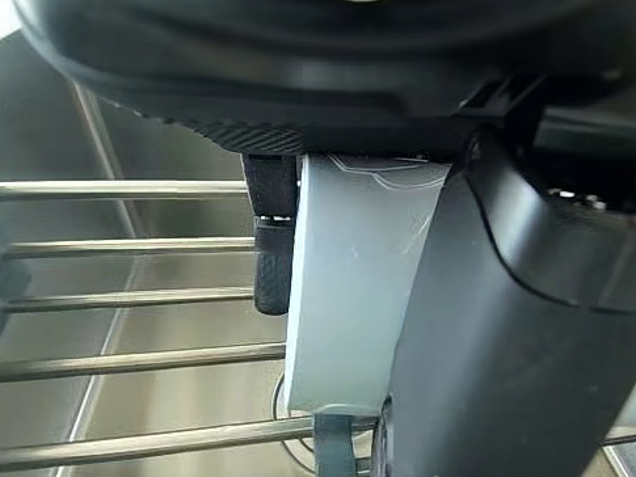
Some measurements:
range to the spot at (439,303):
6.7 centimetres
distance from camera to the spot at (425,374):
7.1 centimetres
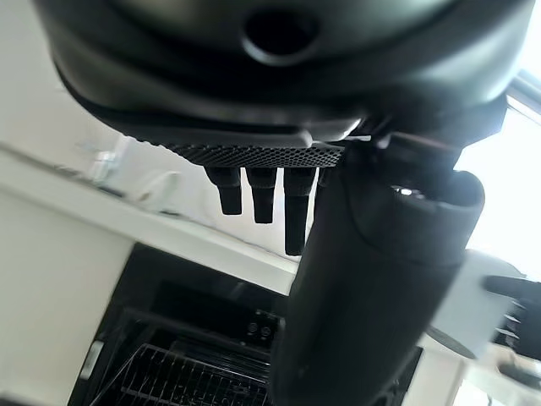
range to the spot at (220,100):
4.8 centimetres
distance from camera to the spot at (202,294):
45.7 centimetres
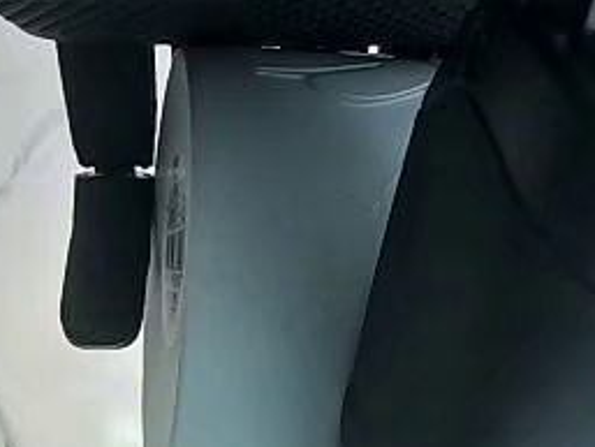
range to the spot at (267,126):
9.1 centimetres
distance from camera to the spot at (420,385):
6.8 centimetres
